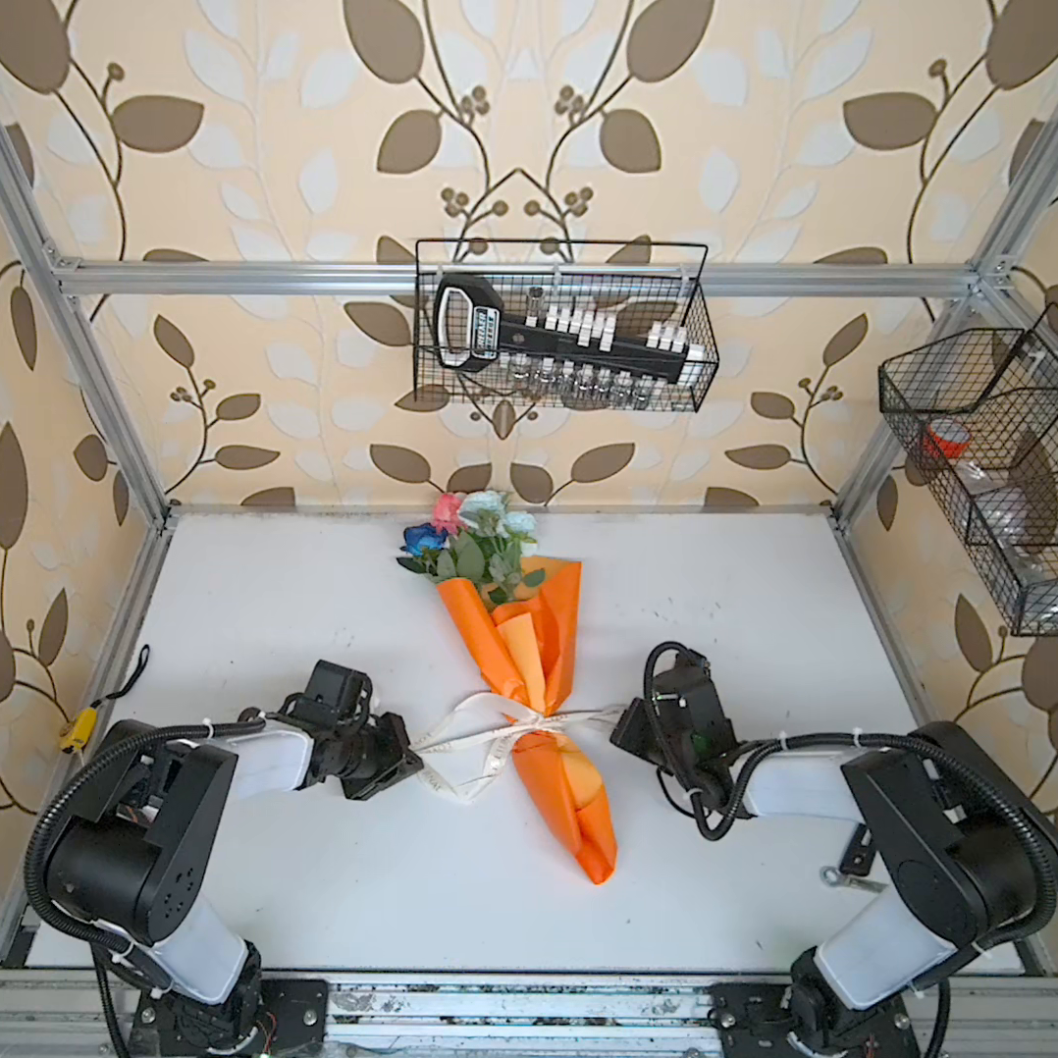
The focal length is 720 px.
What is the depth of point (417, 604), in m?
1.084
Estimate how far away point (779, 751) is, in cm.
64.8
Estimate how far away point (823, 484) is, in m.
1.231
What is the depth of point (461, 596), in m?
1.007
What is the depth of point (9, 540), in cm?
88.9
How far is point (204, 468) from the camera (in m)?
1.208
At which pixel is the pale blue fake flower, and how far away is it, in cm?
(497, 536), 116.1 cm
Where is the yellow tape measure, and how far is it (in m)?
(82, 729), 0.982 m
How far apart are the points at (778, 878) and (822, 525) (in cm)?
62.5
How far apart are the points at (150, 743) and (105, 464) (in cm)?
75.5
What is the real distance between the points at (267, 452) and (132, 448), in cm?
21.0
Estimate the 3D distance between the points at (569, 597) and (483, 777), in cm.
27.9
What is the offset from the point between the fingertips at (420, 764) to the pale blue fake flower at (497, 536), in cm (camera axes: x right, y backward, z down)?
11.2, -22.3, -31.0
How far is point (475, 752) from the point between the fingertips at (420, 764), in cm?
7.3
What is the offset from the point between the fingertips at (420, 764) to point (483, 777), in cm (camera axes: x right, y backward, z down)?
8.1, 0.8, 1.6
